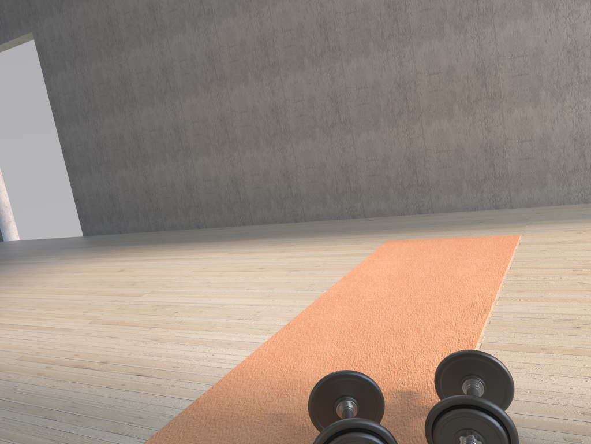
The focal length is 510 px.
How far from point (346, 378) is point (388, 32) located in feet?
9.07

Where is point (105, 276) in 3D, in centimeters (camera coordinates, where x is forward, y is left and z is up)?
(334, 124, -35)

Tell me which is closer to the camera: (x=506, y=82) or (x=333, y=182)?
(x=506, y=82)

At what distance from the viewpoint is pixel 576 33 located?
2.86 meters

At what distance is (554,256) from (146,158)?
3.55 m

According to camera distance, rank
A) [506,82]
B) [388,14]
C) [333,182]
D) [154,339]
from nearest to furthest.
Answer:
[154,339] → [506,82] → [388,14] → [333,182]

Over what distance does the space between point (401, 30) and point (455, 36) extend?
34 centimetres

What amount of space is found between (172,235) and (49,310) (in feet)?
5.71

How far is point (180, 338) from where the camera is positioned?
2.02m

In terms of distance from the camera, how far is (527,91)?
10.0 ft

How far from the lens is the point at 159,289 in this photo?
9.16ft

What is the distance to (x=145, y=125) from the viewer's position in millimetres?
4560

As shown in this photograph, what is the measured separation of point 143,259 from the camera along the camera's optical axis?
143 inches

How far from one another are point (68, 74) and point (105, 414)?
4.20 meters

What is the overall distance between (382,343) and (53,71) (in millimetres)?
4599

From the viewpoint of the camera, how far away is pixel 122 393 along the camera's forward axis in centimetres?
164

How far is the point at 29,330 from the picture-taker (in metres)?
2.45

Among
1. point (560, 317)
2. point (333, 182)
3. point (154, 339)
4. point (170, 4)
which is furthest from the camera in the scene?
point (170, 4)

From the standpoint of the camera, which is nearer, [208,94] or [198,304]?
[198,304]

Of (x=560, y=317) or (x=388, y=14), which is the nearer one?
(x=560, y=317)

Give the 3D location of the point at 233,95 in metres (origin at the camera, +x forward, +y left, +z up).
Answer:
(4.05, 0.49, 1.00)

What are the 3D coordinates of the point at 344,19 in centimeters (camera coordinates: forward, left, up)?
(347, -33, 137)

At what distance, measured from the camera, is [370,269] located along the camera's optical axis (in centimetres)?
248
